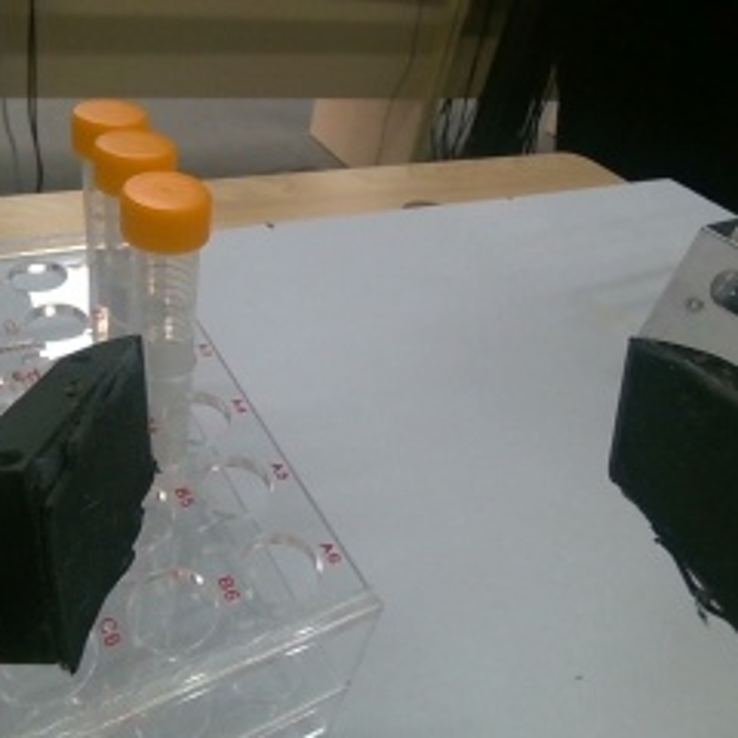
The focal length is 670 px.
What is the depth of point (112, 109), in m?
0.185
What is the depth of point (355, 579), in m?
0.141
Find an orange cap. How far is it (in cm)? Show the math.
Position in the image: (167, 204)
Edge pixels: (121, 213), (210, 213)
Size in the image = 210 - 121 = 89 px
Actual size ~ 2.0 cm
Depth = focal length * actual size / size in the image = 670 * 2.0 / 89 = 15.1 cm
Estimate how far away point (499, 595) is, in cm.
22.7
